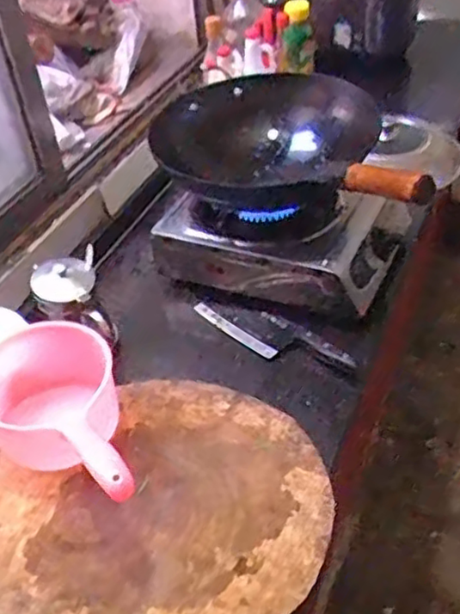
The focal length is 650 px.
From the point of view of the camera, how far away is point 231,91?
1130mm

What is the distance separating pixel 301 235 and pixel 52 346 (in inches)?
16.36

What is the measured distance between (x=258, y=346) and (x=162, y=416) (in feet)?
0.78

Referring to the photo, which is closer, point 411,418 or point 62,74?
point 62,74

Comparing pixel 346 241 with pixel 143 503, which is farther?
pixel 346 241

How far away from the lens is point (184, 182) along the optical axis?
3.506ft

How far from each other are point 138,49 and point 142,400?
35.73 inches

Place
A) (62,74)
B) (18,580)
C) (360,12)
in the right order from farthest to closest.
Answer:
(360,12) > (62,74) > (18,580)

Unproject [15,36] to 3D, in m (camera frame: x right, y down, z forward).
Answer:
(-0.300, -0.373, 0.955)

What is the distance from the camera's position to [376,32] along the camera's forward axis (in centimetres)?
165.3

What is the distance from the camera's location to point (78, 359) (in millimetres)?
854

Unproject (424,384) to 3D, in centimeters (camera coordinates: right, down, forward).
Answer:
(53.7, 21.9, 176.8)

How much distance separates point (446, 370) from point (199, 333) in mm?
967

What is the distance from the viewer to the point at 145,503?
27.21 inches

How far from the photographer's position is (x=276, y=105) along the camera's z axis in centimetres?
110.1

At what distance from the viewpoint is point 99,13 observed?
139.1 cm

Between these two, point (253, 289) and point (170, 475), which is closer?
point (170, 475)

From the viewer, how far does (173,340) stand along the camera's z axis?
3.423 ft

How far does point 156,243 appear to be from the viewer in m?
1.08

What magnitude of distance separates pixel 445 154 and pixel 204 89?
0.50 m

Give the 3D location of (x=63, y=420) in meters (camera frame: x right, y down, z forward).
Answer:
(-0.180, 0.125, 0.690)

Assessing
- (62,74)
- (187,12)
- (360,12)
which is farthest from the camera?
(360,12)

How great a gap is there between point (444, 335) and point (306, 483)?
1.25 m
